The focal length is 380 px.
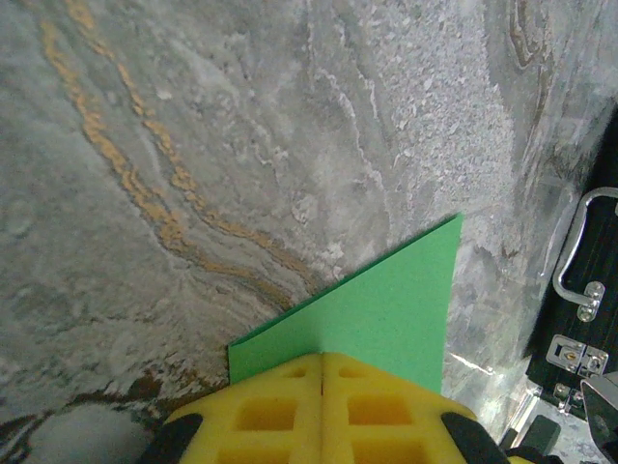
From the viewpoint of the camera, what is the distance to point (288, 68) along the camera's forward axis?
62 millimetres

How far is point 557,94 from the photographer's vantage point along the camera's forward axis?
0.608ft

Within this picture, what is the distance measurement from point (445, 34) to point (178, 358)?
9.5 centimetres

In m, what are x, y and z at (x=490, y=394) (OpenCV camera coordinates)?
(0.137, 0.126, 0.293)

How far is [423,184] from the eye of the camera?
0.355 ft

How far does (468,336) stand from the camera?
0.637 ft

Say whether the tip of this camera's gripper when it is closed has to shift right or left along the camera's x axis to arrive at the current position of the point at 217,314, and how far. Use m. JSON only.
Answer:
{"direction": "left", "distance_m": 0.018}

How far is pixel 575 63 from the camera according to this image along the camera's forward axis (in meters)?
0.194

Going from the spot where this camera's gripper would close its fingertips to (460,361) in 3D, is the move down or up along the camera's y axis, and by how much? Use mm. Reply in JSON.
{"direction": "down", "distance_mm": 31}

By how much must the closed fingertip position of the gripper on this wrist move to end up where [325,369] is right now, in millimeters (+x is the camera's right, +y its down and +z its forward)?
(1, -6, -13)

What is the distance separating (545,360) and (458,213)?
0.295m

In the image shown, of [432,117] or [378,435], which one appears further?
[432,117]

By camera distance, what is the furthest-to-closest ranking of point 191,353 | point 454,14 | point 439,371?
point 439,371, point 454,14, point 191,353

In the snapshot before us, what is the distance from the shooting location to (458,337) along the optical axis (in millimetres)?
181

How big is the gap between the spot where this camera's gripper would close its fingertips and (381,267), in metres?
0.032

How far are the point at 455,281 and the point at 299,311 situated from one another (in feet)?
0.308

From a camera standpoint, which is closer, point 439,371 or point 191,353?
point 191,353

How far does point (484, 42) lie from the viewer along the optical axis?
11.1 cm

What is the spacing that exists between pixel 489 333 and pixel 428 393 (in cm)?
18.1

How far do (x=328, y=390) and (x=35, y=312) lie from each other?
1.94 inches

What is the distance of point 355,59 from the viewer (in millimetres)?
73

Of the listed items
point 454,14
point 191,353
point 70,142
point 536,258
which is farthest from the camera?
point 536,258

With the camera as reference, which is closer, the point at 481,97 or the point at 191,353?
the point at 191,353

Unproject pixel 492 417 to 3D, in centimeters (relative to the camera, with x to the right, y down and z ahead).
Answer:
(16.0, 16.4, 33.4)

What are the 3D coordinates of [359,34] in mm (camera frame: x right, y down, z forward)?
(9, -38, 71)

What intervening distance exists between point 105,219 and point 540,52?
17.0cm

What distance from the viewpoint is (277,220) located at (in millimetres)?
70
